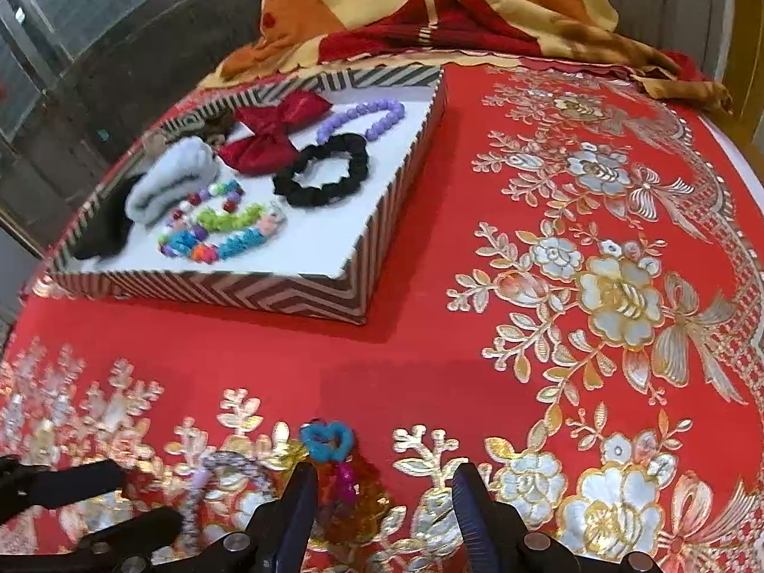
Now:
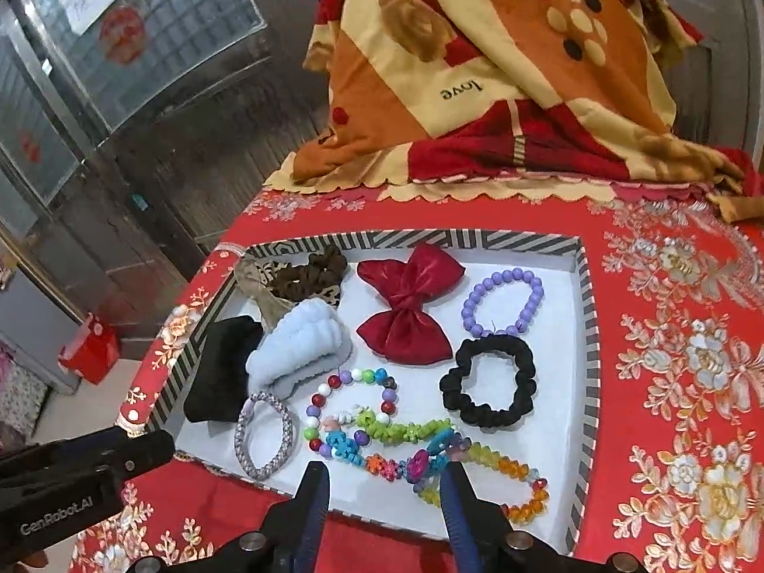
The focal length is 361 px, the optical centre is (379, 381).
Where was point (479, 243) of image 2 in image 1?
[348, 83]
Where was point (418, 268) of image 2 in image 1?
[288, 107]
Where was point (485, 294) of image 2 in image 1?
[347, 121]
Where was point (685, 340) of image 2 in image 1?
[568, 153]
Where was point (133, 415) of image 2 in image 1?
[48, 277]
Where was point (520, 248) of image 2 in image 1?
[386, 83]
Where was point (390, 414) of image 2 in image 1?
[230, 211]
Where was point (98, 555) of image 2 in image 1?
[4, 411]
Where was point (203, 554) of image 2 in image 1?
[67, 371]
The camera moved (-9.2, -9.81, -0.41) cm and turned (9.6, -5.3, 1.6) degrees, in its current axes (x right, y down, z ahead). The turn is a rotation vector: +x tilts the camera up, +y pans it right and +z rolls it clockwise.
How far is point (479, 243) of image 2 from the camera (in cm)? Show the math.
Same point in image 1: (348, 83)
Lens distortion: too large to triangulate
Depth by eye ≈ 27.2 cm
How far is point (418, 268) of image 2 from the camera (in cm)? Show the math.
Same point in image 1: (288, 107)
Lens distortion: too large to triangulate
Depth by eye ≈ 28.0 cm
